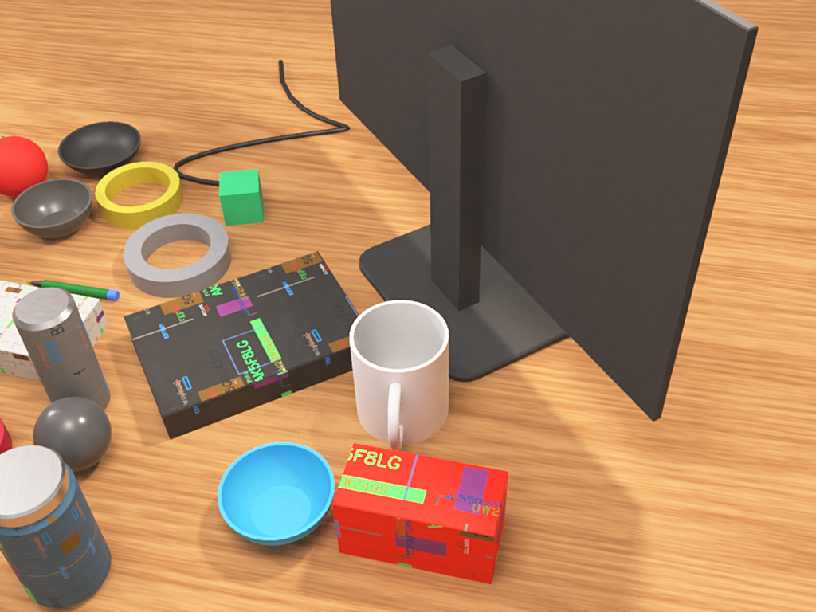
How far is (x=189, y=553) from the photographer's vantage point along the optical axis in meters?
0.80

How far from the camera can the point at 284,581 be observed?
778 mm

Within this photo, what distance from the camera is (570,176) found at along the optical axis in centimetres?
74.6

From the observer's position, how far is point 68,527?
2.328ft

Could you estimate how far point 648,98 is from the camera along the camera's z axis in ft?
2.06

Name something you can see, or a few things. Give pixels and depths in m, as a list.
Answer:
- marker (80, 289): 1.018 m

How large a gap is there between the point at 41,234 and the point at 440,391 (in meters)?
0.52

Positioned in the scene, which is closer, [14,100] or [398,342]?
[398,342]

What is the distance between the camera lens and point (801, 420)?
87.9 cm

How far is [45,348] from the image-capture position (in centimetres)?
82.4

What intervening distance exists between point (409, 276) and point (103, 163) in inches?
17.50

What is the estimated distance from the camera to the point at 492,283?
1.01m

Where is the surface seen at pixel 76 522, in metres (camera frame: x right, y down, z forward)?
(-0.250, 0.163, 0.716)

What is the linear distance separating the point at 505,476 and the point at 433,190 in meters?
0.30

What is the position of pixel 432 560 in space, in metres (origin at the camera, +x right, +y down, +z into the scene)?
(0.020, 0.205, 0.766)

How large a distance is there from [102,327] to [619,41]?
0.61 meters

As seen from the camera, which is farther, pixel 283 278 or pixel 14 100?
pixel 14 100

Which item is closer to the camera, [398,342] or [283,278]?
[398,342]
